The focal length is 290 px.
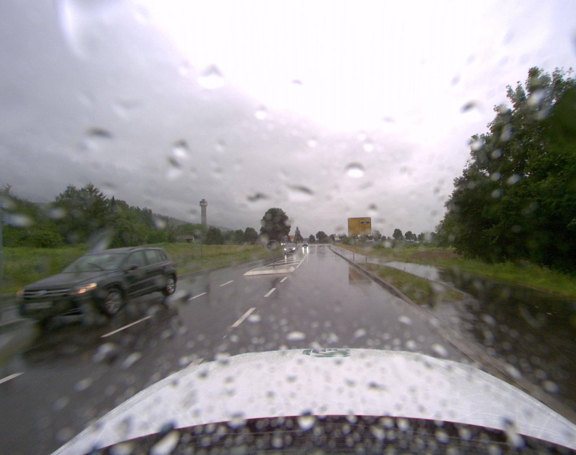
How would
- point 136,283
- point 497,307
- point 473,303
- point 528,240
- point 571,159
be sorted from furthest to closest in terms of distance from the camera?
point 528,240
point 571,159
point 136,283
point 473,303
point 497,307

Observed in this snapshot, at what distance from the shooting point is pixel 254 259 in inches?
1225

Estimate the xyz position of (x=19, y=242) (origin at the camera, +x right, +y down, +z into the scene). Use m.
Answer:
(-49.49, 3.02, 61.04)

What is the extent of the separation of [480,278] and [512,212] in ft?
23.2

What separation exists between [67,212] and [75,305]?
87.5m

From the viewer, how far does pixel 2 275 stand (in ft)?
41.2

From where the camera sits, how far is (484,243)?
71.0 ft

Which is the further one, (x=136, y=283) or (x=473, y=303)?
(x=136, y=283)

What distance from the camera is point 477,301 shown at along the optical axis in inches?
250

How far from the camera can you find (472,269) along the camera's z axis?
40.2 feet

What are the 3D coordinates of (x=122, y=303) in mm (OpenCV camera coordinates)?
(-4044, 1872, 7740)

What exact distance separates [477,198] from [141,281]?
22.1 meters

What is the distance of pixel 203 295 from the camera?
9.86 meters

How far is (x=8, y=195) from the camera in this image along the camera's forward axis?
196ft

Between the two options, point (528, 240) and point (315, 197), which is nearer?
point (528, 240)

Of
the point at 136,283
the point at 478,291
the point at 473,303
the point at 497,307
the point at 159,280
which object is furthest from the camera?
the point at 159,280

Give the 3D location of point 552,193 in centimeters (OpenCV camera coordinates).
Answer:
(1249, -158, 1238)

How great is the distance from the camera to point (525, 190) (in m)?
14.8

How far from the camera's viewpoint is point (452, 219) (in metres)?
24.3

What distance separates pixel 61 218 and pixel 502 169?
308 ft

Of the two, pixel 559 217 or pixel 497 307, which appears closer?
pixel 497 307

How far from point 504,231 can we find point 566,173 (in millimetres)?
10814

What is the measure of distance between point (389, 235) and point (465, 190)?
23.2 m
